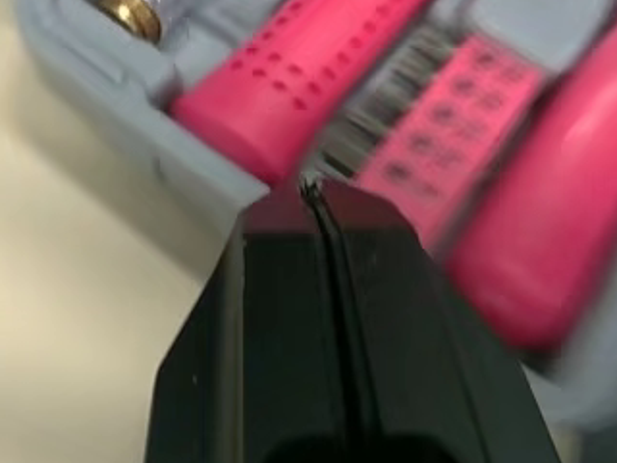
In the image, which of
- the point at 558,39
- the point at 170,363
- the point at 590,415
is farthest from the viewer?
the point at 558,39

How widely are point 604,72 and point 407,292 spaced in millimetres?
88

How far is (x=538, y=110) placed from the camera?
5.48 inches

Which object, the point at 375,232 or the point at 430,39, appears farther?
the point at 430,39

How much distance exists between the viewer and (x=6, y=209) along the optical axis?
128mm

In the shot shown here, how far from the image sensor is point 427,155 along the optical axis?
0.13m

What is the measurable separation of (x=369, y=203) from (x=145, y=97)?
0.05 m

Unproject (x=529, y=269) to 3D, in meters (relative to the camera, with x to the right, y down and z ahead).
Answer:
(0.032, 0.005, 0.116)

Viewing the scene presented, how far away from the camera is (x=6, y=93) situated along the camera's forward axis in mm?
133

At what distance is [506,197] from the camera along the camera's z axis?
124mm

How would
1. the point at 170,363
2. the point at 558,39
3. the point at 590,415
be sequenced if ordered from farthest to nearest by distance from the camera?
the point at 558,39, the point at 590,415, the point at 170,363

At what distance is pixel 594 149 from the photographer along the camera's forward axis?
5.04 inches

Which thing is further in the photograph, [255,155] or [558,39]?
[558,39]

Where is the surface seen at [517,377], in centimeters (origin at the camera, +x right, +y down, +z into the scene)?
(1.7, 1.2, 6.6)

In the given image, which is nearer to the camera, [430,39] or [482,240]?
[482,240]

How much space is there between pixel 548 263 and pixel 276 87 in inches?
2.00

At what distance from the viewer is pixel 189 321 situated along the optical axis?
7.0cm

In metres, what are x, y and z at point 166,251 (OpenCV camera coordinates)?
(-0.025, 0.003, 0.129)

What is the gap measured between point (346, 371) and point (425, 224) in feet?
0.20

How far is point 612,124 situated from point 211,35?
2.82 inches

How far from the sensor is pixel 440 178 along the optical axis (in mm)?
127

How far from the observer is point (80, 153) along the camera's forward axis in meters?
0.13

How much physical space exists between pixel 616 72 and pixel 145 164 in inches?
3.35
